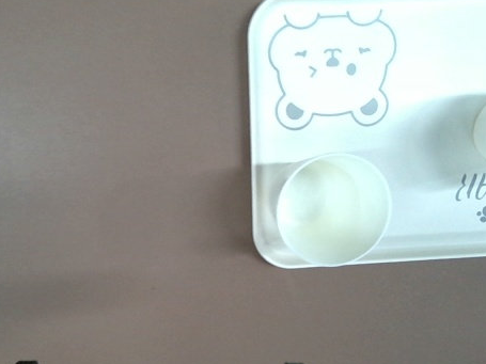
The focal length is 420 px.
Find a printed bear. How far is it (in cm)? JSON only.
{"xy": [331, 61], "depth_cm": 33.2}
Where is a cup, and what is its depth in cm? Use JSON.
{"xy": [334, 196], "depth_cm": 35.3}
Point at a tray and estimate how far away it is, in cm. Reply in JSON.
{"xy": [424, 52], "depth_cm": 33.1}
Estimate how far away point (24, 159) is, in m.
0.348
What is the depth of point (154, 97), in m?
0.338
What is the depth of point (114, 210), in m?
0.357
